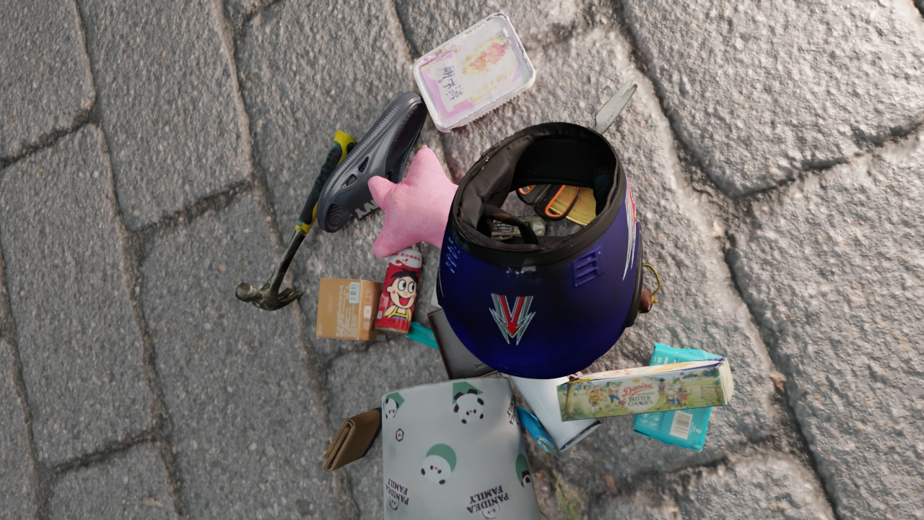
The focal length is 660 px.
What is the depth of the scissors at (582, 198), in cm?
93.6
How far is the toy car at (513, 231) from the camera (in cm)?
100.3
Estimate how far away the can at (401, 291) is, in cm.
104.3
